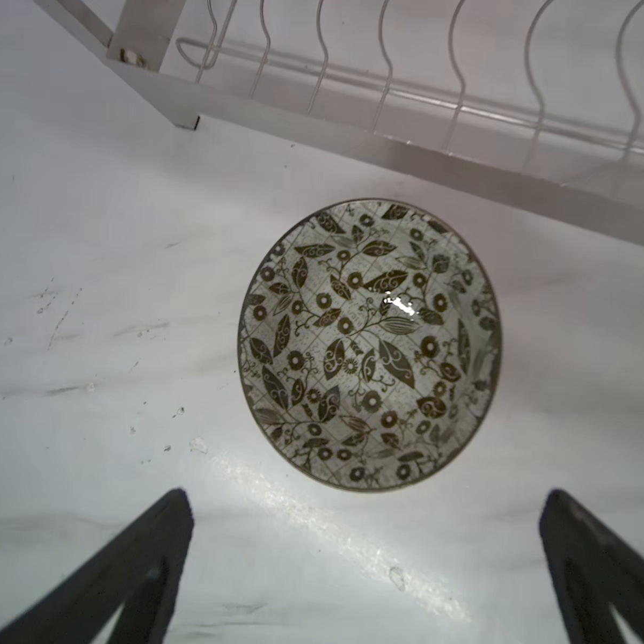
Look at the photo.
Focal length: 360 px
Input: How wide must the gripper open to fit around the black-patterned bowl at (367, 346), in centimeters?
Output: The true width of the black-patterned bowl at (367, 346) is 11.7 centimetres.
